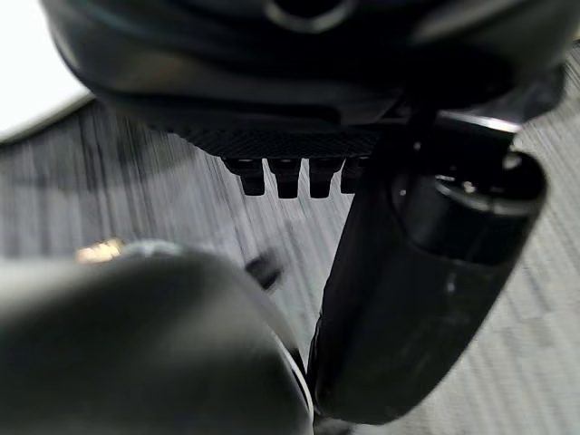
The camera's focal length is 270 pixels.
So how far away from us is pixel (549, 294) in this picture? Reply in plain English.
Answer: The estimated depth of pixel (549, 294) from the camera is 601 millimeters.
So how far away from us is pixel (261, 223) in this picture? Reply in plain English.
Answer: The estimated depth of pixel (261, 223) from the camera is 658 millimeters.
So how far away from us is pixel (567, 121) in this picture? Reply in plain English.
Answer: The estimated depth of pixel (567, 121) from the camera is 733 millimeters.
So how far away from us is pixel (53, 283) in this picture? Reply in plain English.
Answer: The estimated depth of pixel (53, 283) from the camera is 166 millimeters.
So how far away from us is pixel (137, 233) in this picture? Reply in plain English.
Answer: The estimated depth of pixel (137, 233) from the camera is 652 millimeters.
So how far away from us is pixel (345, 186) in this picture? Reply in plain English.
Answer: The estimated depth of pixel (345, 186) from the camera is 139 millimeters.
